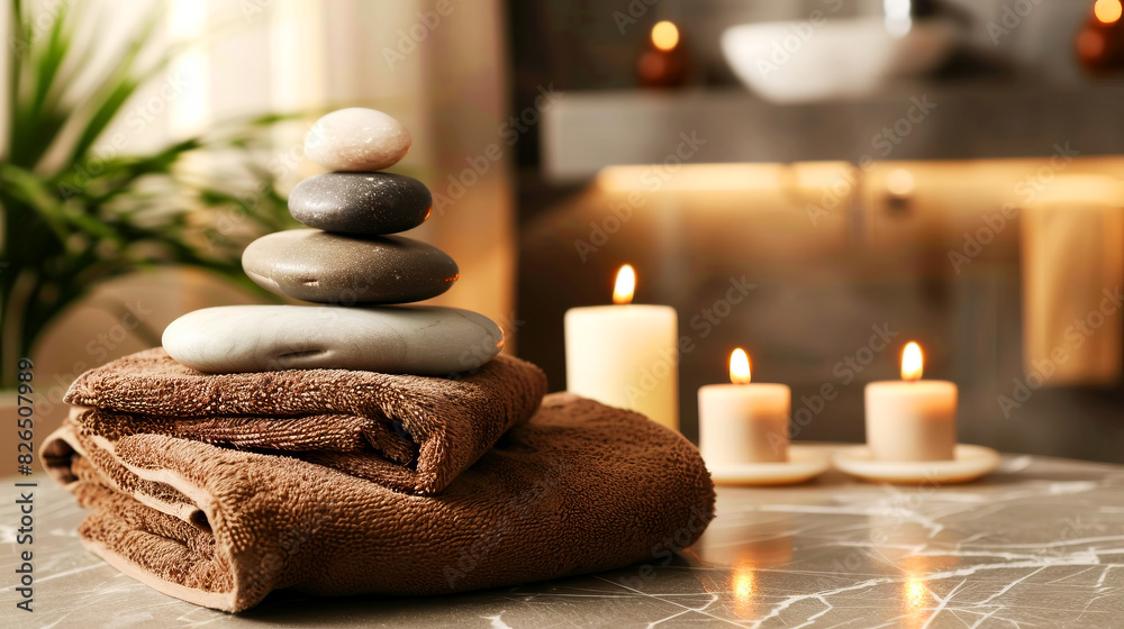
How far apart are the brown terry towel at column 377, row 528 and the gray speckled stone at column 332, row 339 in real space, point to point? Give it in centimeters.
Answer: 9.6 cm
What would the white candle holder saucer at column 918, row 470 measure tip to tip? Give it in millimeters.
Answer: 103 mm
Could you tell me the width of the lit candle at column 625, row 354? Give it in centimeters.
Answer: 8.3 cm
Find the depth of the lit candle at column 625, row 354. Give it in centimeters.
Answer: 98.0 cm
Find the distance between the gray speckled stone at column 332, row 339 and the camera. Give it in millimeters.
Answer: 726 mm
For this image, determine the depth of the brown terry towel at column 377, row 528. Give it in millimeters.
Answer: 688 mm
